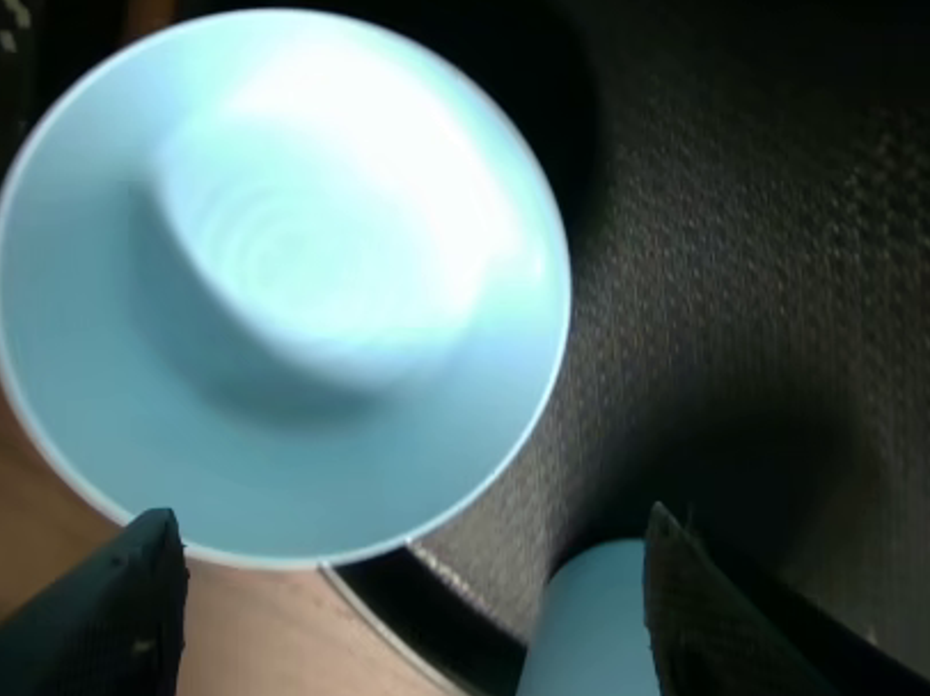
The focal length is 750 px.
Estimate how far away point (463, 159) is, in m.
0.172
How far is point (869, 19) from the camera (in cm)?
16.9
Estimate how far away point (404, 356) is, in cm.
20.1
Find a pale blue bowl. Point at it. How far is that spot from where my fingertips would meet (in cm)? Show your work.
Where the fingertips would meet: pixel (412, 568), depth ≈ 9.5 cm
Pale blue bowl: pixel (276, 269), depth ≈ 19.8 cm
Ahead = object depth - fingertip depth = 19.8 - 9.5 = 10.3 cm
Right of the fingertips ≈ -3.7 cm
Down from the fingertips ≈ -4.2 cm
Total distance = √(ahead² + right² + down²) = √(10.3² + (-3.7)² + (-4.2)²) = 11.7 cm
